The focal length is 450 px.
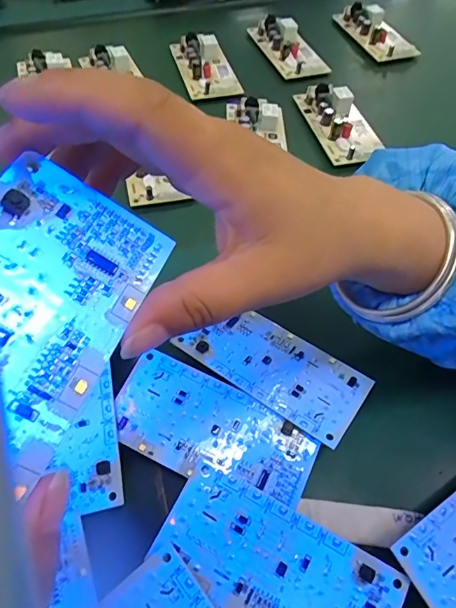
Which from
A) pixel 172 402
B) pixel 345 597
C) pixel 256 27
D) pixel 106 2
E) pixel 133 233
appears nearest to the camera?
pixel 133 233

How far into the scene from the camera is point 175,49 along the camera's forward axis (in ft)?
1.644

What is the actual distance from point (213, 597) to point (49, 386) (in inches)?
5.87

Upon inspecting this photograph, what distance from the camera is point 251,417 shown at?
25.5 cm

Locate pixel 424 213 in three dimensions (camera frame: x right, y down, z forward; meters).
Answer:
(0.086, -0.040, 0.198)

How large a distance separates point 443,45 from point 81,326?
34.23 inches

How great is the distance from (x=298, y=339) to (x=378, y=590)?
137mm

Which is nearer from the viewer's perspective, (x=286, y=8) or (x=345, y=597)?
(x=345, y=597)

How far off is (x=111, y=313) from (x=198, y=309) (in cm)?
2.7

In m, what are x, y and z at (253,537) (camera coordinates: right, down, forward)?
(0.013, 0.115, 0.222)

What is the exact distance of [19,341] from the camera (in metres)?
0.127

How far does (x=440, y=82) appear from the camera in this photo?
856 millimetres

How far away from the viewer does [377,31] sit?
0.499 m

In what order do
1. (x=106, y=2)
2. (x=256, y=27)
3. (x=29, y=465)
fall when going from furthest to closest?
(x=106, y=2), (x=256, y=27), (x=29, y=465)

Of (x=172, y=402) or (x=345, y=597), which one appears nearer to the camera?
(x=345, y=597)

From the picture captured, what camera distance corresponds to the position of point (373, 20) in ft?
1.670

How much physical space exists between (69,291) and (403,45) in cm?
50.2

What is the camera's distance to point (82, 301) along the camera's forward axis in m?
0.138

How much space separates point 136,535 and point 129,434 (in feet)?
0.166

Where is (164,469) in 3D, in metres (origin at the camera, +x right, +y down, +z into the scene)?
(-0.034, 0.089, 0.242)

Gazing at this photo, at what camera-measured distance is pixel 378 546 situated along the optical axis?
0.237m

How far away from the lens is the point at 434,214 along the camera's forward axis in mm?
197

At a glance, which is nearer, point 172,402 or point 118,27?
point 172,402
